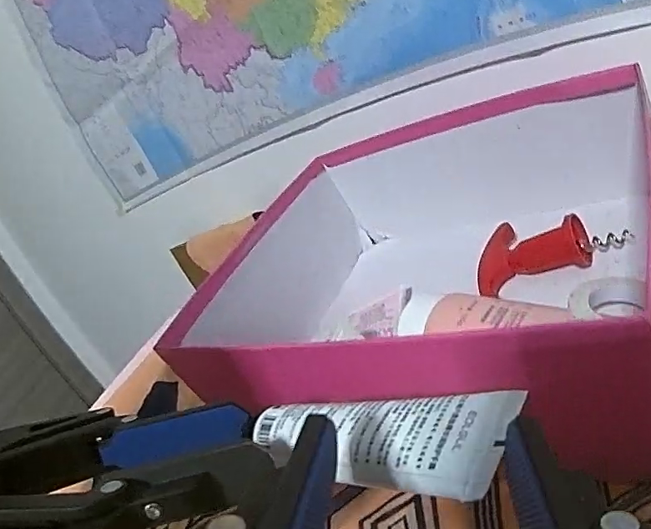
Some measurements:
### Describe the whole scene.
A gripper with black and blue fingers is at a white tube with printed text, in front of an open pink box with a white interior. The box holds a red corkscrew, a pink tube, a white roll and a small packet, and it rests on a patterned surface. A colourful map hangs on the white wall behind.

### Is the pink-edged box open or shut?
Open

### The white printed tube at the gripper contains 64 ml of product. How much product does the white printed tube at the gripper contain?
The white printed tube contains 64 ml of product.

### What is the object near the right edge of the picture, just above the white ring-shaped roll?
It is a red corkscrew with a metal spiral.

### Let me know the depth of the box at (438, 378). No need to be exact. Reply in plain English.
Seen from the camera, the box at (438, 378) lies at a depth of 19 cm.

